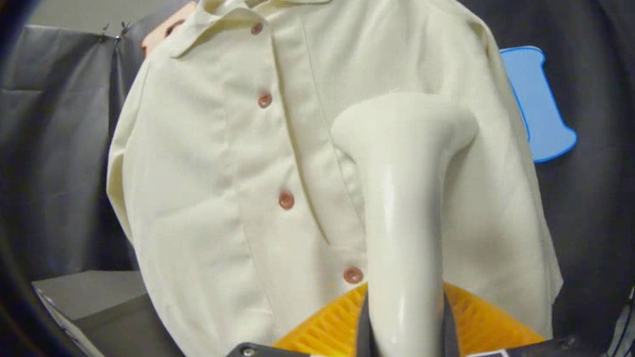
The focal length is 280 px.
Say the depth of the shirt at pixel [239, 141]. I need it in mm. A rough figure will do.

244 millimetres from the camera.

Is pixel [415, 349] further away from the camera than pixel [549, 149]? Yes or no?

No.

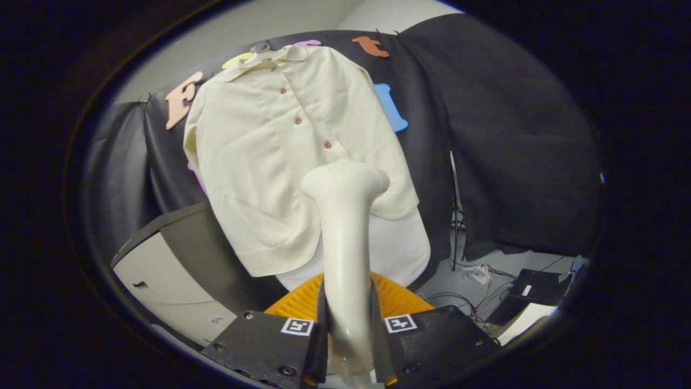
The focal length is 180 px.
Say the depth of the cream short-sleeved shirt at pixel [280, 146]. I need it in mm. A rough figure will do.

302 millimetres from the camera.

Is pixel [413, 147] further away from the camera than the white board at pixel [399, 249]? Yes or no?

Yes.

